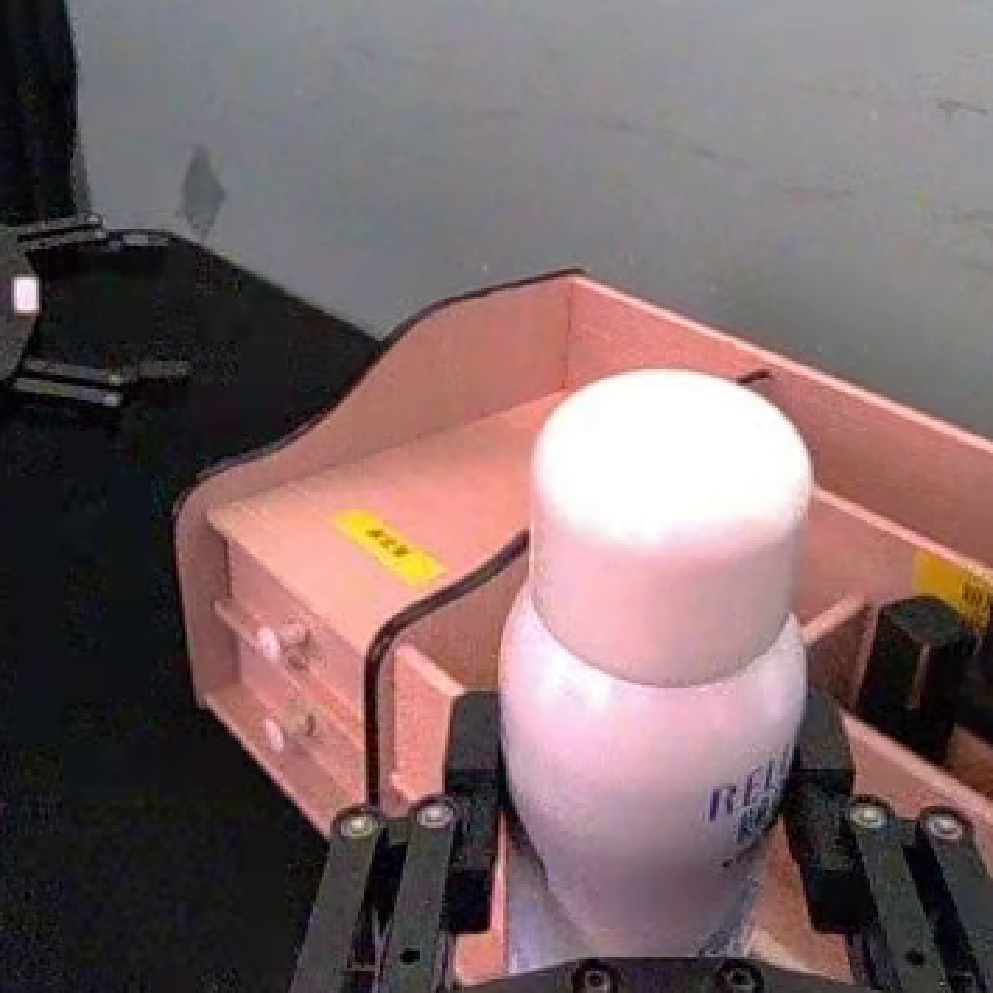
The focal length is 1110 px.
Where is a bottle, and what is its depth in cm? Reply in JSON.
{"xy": [650, 653], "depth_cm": 12.6}
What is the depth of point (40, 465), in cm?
56.2
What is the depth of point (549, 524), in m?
0.127
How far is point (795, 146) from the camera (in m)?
0.485
